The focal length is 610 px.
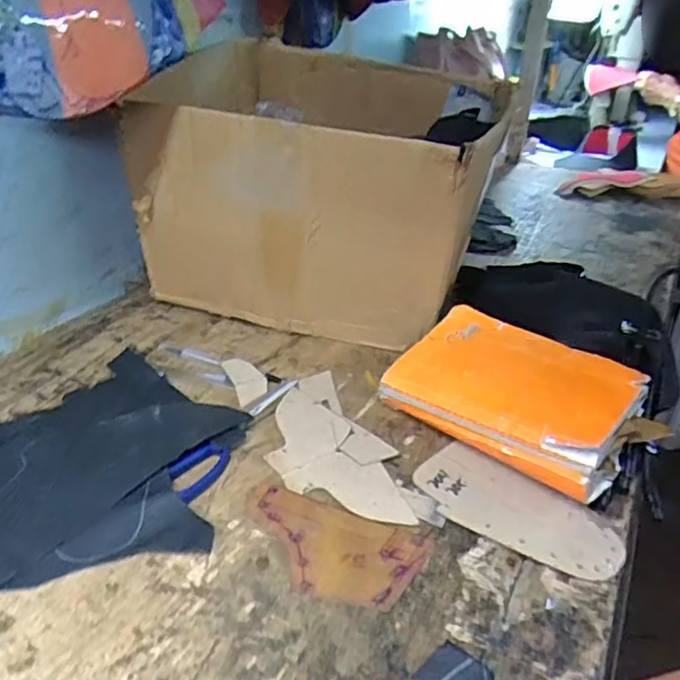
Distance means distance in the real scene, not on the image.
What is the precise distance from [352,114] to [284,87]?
0.107m

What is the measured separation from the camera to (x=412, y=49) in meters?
1.429

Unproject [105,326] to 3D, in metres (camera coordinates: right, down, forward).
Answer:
(-0.272, -0.016, 0.700)

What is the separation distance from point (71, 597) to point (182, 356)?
0.943 feet

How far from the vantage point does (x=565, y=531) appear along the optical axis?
455 mm

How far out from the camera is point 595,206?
1080 millimetres

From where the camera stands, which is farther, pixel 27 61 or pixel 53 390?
pixel 53 390

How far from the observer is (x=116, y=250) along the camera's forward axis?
2.522 ft

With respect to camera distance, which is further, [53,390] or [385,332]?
[385,332]

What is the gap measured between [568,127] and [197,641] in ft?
4.758

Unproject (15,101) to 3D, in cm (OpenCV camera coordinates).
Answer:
(-22.6, -16.6, 42.1)

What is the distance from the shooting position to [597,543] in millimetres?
448

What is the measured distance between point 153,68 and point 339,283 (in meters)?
0.264

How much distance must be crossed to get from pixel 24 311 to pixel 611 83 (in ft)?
4.759

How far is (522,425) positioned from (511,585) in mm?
125

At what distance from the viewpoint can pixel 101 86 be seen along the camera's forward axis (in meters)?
0.480

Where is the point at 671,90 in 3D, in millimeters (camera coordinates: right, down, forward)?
(762, -572, 1391)

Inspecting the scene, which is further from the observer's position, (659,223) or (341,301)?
(659,223)

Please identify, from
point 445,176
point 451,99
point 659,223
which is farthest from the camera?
point 659,223

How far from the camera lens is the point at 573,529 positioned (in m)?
0.457

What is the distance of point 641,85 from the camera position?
148.0 centimetres

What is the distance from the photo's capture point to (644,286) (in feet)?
2.719

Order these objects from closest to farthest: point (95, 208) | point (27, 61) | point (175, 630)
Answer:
point (175, 630) < point (27, 61) < point (95, 208)
